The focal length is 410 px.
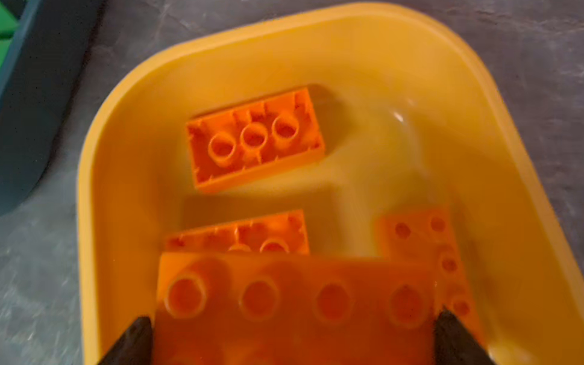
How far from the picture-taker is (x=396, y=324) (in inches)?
3.71

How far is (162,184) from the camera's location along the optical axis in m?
0.201

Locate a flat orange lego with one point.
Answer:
[296,361]

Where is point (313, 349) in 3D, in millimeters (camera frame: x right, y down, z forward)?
(4, 33, 94)

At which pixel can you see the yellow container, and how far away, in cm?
(101, 198), 15.5 cm

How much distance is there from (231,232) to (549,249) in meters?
0.123

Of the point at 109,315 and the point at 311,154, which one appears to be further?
the point at 311,154

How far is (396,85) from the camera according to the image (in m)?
0.199

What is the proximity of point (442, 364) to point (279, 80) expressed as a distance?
13.9 centimetres

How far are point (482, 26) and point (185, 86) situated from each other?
0.177m

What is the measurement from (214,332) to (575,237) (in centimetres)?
19.5

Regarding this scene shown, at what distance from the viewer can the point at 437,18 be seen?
23.6 centimetres

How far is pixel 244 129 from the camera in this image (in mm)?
197

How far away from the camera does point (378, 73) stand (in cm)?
19.7

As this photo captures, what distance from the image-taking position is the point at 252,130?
19.9 centimetres

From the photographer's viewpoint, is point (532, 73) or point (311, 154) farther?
point (532, 73)

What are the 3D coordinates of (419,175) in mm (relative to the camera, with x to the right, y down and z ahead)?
(65, -5, 211)

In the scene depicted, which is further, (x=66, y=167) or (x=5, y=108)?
(x=66, y=167)

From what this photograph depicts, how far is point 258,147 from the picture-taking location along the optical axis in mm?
195
